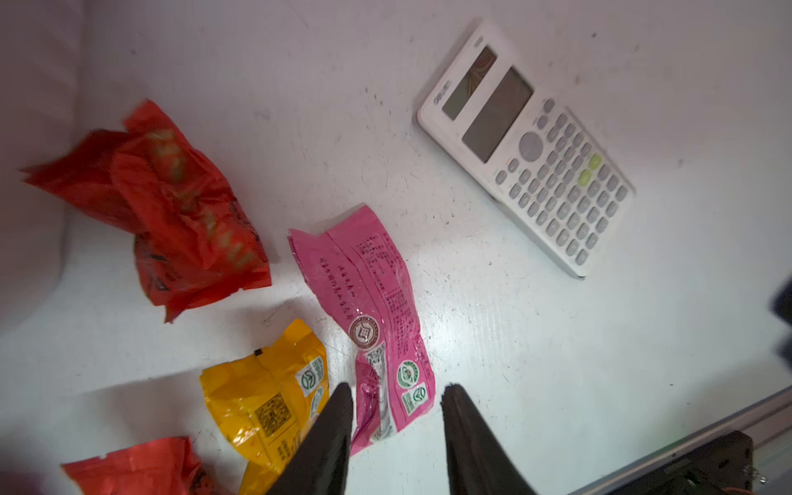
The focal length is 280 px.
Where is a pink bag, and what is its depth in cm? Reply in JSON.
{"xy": [353, 269], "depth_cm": 14.5}
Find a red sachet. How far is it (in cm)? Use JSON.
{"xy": [136, 177], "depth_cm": 12.3}
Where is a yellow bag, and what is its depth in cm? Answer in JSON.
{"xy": [265, 392], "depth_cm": 12.7}
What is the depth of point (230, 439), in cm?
12.1
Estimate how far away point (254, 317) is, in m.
0.166
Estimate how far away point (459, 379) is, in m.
0.204
